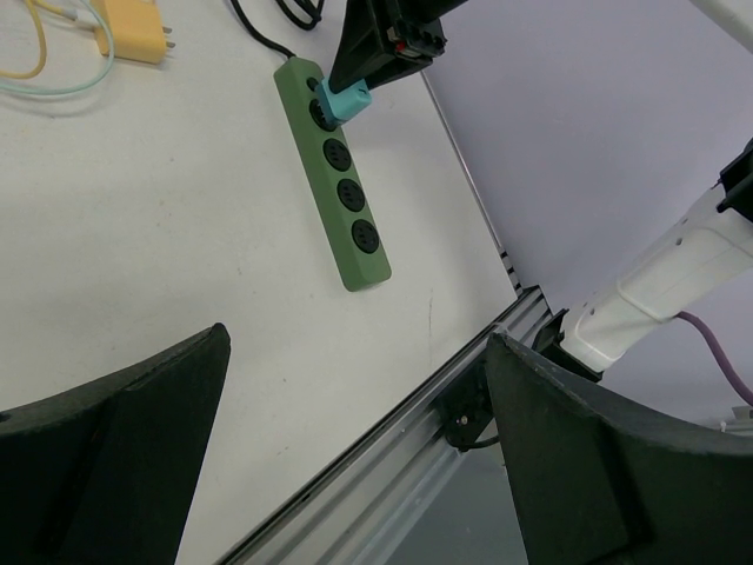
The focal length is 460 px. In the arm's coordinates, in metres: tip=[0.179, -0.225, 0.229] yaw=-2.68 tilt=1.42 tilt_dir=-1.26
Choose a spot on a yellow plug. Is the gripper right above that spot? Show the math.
Yellow plug: pixel (134, 20)
Going straight down, the gripper lands at: (117, 424)
Error right in the picture: about -0.074 m (as if seen from straight overhead; perspective puts the point's pixel right of the landing spot)
Error up in the picture: about 0.291 m
Picture right, in the arm's axes = (cos(yaw), sin(yaw)) = (cos(-2.68), sin(-2.68)) = (-0.895, -0.445)
Picture up, in the arm's axes = (-sin(yaw), cos(yaw)) = (0.445, -0.895)
Move = error right * picture right + error up * picture up = -0.074 * (-0.895, -0.445) + 0.291 * (0.445, -0.895) = (0.196, -0.228) m
Goal = tip + move = (0.179, -0.225) + (0.196, -0.228) = (0.375, -0.453) m
Length of the move = sqrt(0.196^2 + (-0.228)^2) = 0.301 m
Lined up (within 0.02 m)? 0.301 >= 0.02, so no
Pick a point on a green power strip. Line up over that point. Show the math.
Green power strip: pixel (357, 246)
Going straight down, the gripper lands at: (117, 424)
Error right in the picture: about 0.165 m
Error up in the picture: about 0.192 m
Picture right, in the arm's axes = (cos(yaw), sin(yaw)) = (cos(-2.68), sin(-2.68)) = (-0.895, -0.445)
Picture up, in the arm's axes = (-sin(yaw), cos(yaw)) = (0.445, -0.895)
Move = error right * picture right + error up * picture up = 0.165 * (-0.895, -0.445) + 0.192 * (0.445, -0.895) = (-0.062, -0.245) m
Goal = tip + move = (0.179, -0.225) + (-0.062, -0.245) = (0.117, -0.470) m
Length of the move = sqrt((-0.062)^2 + (-0.245)^2) = 0.253 m
Already lined up (within 0.02 m)? 0.253 >= 0.02, so no
